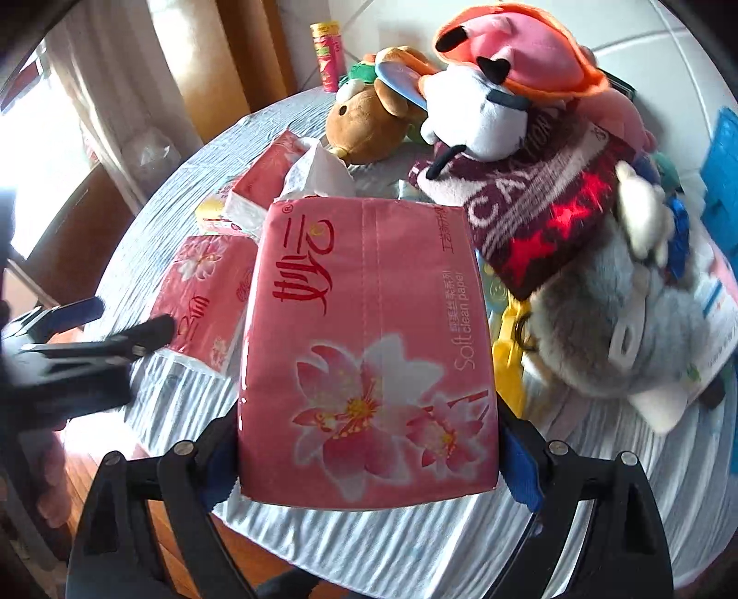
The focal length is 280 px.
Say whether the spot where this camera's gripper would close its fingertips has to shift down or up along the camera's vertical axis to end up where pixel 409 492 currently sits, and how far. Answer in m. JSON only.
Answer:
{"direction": "down", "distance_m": 0.019}

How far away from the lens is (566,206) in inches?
5.07

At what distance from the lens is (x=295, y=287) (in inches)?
3.64

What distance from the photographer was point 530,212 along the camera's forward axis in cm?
13.6

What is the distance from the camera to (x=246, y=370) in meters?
0.08

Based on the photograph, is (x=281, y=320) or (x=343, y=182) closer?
(x=281, y=320)

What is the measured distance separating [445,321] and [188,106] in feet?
3.65

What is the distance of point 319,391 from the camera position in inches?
3.22

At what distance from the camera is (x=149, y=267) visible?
30.1 centimetres

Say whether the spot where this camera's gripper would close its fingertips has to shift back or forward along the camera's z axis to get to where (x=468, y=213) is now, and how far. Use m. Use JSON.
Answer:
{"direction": "forward", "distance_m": 0.020}

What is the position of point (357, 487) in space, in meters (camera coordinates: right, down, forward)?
(-0.003, 0.052, 0.073)

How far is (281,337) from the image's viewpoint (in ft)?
0.28

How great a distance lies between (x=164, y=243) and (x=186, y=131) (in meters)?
1.07

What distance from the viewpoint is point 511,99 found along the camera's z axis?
10.9cm

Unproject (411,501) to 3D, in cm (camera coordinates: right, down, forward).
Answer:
(1.3, 5.8, 7.2)

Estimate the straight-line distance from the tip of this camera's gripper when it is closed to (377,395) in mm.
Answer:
48

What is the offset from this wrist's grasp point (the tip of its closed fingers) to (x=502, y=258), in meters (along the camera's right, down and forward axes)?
(0.072, -0.066, 0.012)

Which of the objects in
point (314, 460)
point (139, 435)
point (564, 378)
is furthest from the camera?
point (139, 435)

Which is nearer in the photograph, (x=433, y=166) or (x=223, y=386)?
(x=433, y=166)

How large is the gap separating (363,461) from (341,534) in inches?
5.22

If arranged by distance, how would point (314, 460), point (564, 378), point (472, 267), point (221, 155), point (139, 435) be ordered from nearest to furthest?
point (314, 460)
point (472, 267)
point (564, 378)
point (139, 435)
point (221, 155)

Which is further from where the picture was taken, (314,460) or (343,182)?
(343,182)

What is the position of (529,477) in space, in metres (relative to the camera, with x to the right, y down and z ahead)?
(0.046, 0.047, 0.061)

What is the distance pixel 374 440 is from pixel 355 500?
21 mm

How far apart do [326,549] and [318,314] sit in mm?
173

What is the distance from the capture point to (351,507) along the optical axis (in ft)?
0.23

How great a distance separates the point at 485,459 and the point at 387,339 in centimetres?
5.2
